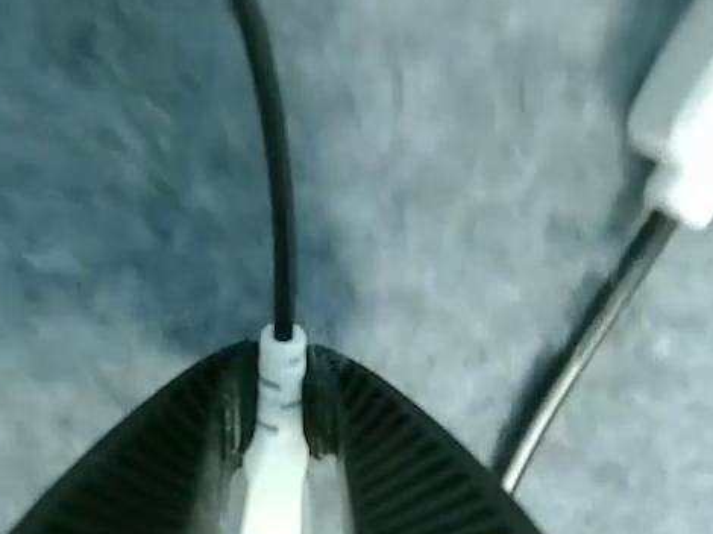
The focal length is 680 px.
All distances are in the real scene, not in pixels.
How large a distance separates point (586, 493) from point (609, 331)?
3.3 centimetres

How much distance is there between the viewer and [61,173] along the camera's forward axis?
0.114 metres

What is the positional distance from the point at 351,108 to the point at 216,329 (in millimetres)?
46

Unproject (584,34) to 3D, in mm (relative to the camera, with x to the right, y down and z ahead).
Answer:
(39, -39, 116)

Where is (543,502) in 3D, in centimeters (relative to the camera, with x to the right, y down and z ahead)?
(3.6, 4.6, 13.7)

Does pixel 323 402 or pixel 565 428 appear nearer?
pixel 323 402

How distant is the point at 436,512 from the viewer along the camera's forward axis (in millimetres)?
89

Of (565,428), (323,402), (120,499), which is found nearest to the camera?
(120,499)

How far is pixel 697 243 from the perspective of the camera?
0.127 metres

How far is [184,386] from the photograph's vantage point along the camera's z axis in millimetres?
108

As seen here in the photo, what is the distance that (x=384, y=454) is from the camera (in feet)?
0.325

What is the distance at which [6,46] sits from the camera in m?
0.108

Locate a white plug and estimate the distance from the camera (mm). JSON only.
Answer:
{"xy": [272, 498], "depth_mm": 119}

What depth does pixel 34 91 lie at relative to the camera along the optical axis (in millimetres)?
111

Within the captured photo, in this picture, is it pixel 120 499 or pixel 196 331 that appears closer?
pixel 120 499

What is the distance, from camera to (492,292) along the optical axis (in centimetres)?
12.6

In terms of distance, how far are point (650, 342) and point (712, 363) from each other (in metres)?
0.013

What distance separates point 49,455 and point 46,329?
24 millimetres
